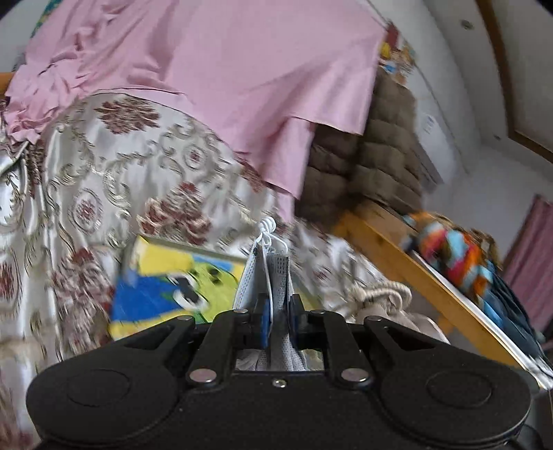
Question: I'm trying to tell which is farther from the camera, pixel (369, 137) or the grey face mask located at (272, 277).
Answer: pixel (369, 137)

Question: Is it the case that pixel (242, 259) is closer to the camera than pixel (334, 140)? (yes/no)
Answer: Yes

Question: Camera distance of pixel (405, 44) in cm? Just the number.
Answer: 110.0

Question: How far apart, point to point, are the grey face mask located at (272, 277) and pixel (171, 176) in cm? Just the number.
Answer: 43.2

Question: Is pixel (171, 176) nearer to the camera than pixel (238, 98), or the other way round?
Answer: pixel (171, 176)

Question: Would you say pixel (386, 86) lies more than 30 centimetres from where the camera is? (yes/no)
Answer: Yes

